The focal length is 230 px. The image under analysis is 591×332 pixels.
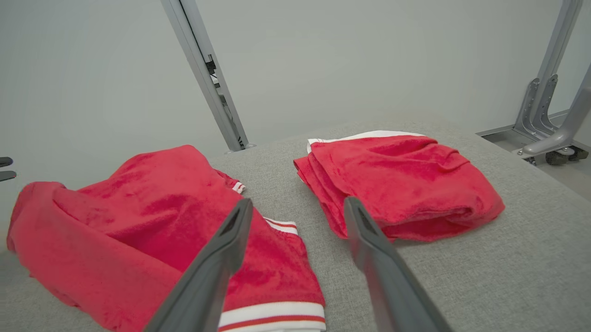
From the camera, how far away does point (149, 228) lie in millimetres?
202

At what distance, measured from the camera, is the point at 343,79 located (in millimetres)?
631

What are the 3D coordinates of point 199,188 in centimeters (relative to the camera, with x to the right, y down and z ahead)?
(-9.0, 0.5, 21.6)

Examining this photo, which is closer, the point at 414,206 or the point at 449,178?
the point at 414,206

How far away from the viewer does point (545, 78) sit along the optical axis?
2.129ft

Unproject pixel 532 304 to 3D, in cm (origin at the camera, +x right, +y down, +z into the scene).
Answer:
(15.3, 7.8, 13.7)

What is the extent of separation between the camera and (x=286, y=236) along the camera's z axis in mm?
200

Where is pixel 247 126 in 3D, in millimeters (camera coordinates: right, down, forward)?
(-143, -173, 683)

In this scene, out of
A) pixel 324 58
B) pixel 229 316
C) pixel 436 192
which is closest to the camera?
pixel 229 316

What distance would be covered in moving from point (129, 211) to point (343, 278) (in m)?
0.213

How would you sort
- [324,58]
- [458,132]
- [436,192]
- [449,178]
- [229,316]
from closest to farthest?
[229,316] → [436,192] → [449,178] → [458,132] → [324,58]

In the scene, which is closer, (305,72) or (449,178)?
(449,178)

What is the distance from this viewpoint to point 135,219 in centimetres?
20.8

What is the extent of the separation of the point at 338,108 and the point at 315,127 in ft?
0.290

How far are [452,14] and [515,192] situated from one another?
0.585 meters

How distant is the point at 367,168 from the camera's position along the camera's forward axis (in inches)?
7.99

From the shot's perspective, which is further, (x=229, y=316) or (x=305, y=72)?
(x=305, y=72)

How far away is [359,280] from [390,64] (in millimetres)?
639

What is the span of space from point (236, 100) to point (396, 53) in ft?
1.487

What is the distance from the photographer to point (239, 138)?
708 millimetres

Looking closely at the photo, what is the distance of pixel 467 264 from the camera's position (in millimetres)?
167

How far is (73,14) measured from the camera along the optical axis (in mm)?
466

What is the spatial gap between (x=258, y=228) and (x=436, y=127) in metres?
0.325
